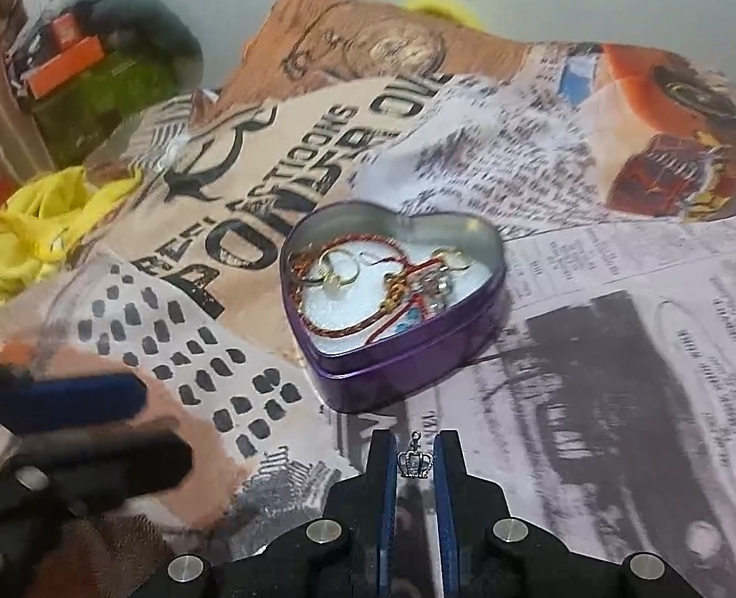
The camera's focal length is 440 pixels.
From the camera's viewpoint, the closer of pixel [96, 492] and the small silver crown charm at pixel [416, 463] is pixel [96, 492].
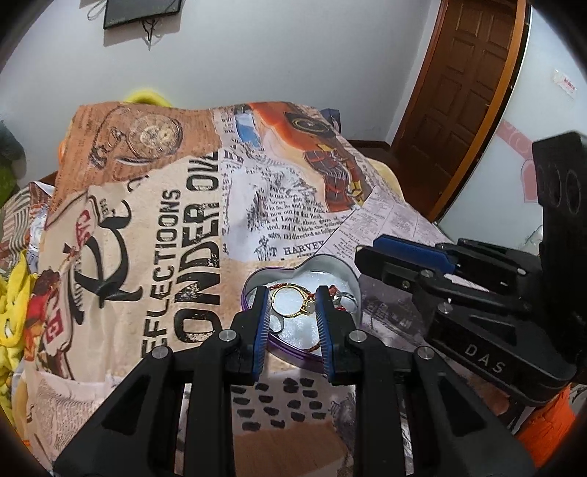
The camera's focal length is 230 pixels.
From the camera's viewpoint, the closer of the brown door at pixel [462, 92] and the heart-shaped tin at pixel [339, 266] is the heart-shaped tin.
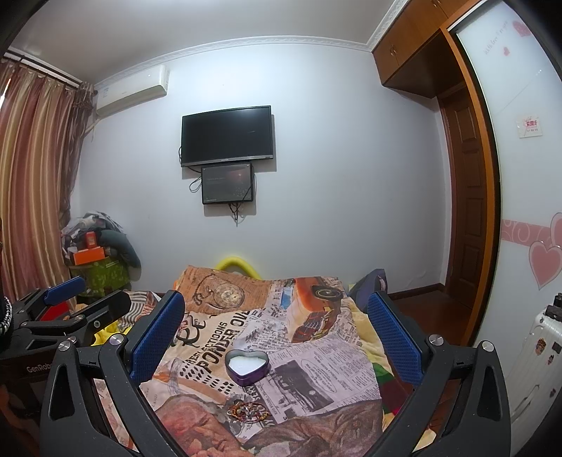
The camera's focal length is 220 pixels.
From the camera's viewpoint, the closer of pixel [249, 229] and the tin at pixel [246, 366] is the tin at pixel [246, 366].
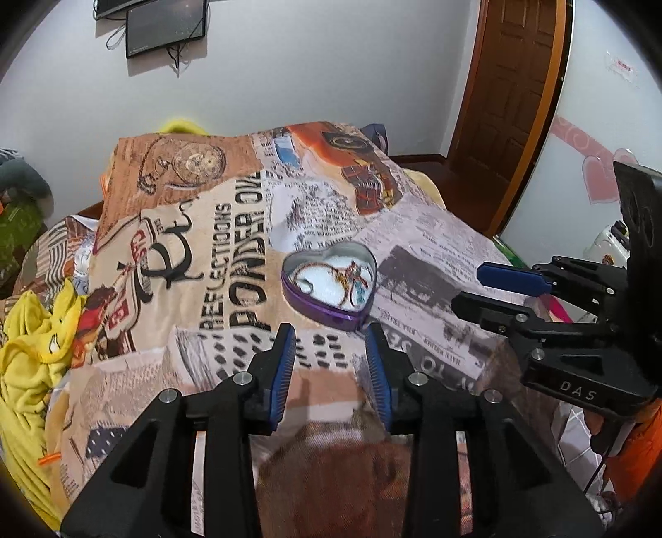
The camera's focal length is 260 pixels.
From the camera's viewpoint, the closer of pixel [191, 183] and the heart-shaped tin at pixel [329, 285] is the heart-shaped tin at pixel [329, 285].
